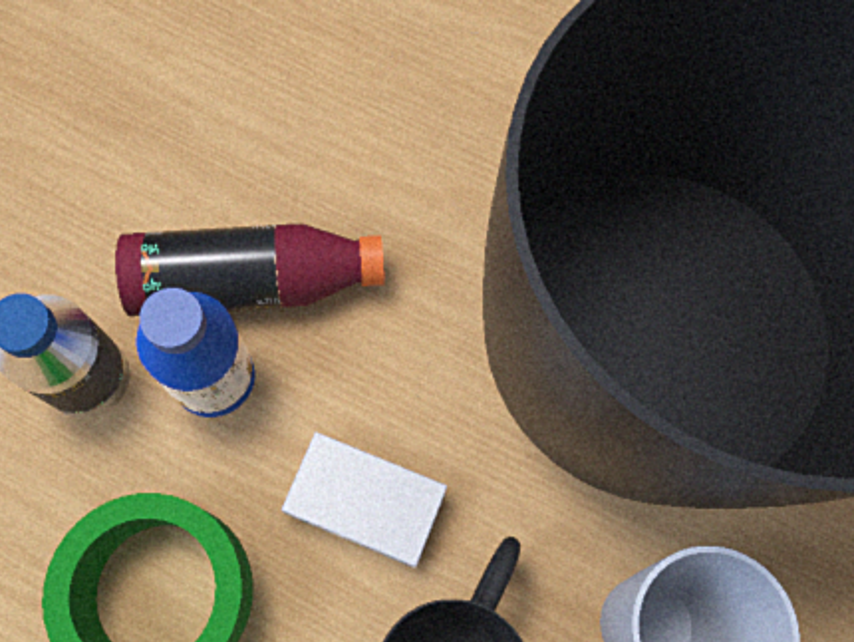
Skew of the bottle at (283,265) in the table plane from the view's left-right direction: 5°
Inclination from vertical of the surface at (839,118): 4°
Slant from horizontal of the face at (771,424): 0°
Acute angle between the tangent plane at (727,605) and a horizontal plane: 84°
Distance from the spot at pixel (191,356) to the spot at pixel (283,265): 9 cm
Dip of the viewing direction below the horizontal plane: 72°
